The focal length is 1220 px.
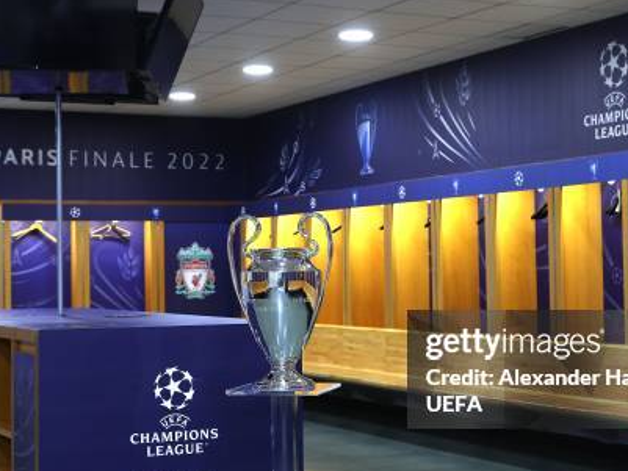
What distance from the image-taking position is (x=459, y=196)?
32.1 ft

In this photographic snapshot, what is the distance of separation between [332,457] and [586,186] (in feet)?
8.80

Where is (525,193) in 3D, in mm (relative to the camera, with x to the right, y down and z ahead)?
(1611, -322, 9274)

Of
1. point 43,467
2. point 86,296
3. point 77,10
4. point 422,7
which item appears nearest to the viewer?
point 43,467

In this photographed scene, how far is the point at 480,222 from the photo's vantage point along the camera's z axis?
9.66m

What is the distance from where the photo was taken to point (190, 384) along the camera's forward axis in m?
5.64

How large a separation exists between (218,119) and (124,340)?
26.7ft

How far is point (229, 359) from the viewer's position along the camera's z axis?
5745 mm

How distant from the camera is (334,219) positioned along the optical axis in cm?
1156

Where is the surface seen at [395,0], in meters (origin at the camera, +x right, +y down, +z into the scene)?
(0.53, -1.53, 7.96)

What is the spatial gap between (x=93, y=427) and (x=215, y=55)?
485 centimetres

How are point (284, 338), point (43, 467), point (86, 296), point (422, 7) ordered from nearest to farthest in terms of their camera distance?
point (284, 338) → point (43, 467) → point (422, 7) → point (86, 296)

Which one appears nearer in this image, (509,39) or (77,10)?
(77,10)

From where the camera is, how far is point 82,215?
12.7 meters

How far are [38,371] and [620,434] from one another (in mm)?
3770

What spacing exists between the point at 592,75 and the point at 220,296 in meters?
5.92

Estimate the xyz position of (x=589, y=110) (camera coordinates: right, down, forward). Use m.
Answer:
(1.96, -0.89, 8.65)

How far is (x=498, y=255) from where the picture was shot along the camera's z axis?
9327 millimetres

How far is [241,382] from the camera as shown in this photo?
18.9 ft

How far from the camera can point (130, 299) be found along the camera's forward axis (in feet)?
43.3

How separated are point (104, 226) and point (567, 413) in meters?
6.64

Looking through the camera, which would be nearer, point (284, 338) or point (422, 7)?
point (284, 338)

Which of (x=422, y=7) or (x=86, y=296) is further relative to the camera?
(x=86, y=296)
